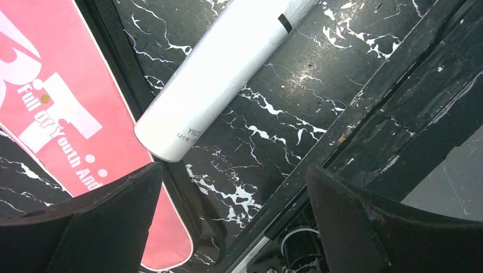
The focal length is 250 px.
Compared with the jaws, the long white tube at x=249, y=30 is off to the right.
